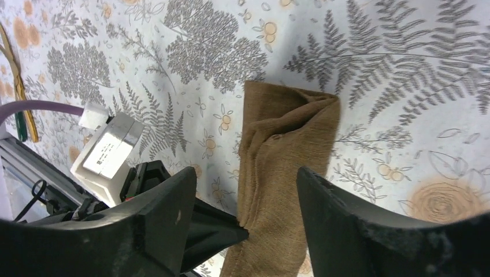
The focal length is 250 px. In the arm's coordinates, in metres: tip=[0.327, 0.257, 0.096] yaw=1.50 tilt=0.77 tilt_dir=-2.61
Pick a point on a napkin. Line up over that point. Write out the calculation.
Napkin: at (289, 138)
Spot straight below the gripper: (286, 144)
Gap right in the picture ≈ 0.002 m
Gap up in the picture ≈ 0.005 m
Picture right, in the arm's axes = (cos(yaw), sin(yaw)) = (cos(1.50), sin(1.50)) = (0.071, 0.997)
Picture up, in the arm's axes = (-sin(yaw), cos(yaw)) = (-0.997, 0.071)
Move = gap right × picture right + gap up × picture up = 0.002 × (0.071, 0.997) + 0.005 × (-0.997, 0.071) = (-0.005, 0.002) m
Goal = tip + move = (0.327, 0.257) + (-0.005, 0.002) = (0.322, 0.259) m
Length of the move = √((-0.005)² + 0.002²) = 0.005 m
Lined up before moving (within 0.02 m)? 0.005 < 0.02, so yes
